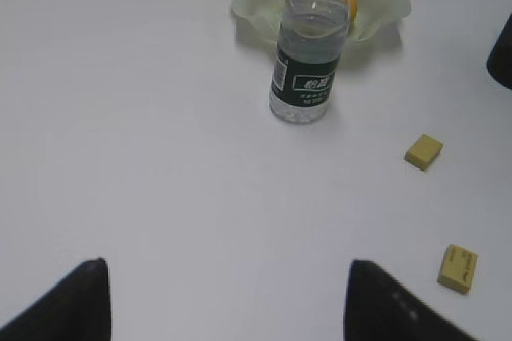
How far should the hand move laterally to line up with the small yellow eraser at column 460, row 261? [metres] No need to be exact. That's 0.19 m to the right.
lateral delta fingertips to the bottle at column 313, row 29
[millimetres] My estimate is 80 mm to the right.
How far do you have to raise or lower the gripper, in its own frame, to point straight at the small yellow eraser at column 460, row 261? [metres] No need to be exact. You'd move 0.14 m down.
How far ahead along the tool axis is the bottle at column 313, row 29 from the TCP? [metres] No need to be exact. 0.33 m forward.
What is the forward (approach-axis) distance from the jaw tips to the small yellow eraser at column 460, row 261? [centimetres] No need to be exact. About 23 cm, forward only.
